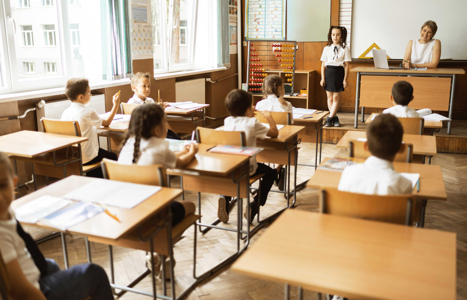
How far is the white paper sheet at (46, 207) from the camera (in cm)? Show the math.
Opposite edges: (17, 220), (62, 198)
Real span ~ 20.9 cm
Span in the image = sqrt((62 - 17)**2 + (220 - 198)**2) = 50 px
Focal length ~ 410 px
Distance = focal length * real span / span in the image = 410 * 20.9 / 50 = 171.4 cm
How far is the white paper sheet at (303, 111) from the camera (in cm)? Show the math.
Opposite edges: (292, 110), (314, 112)
Real span ~ 22.6 cm
Span in the image = sqrt((314 - 292)**2 + (112 - 110)**2) = 22 px
Distance = focal length * real span / span in the image = 410 * 22.6 / 22 = 421.2 cm
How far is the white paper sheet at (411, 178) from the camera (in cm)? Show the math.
Opposite edges: (400, 174), (419, 174)
Real span ~ 9.9 cm
Span in the image = 419 - 400 = 19 px
Distance = focal length * real span / span in the image = 410 * 9.9 / 19 = 213.6 cm
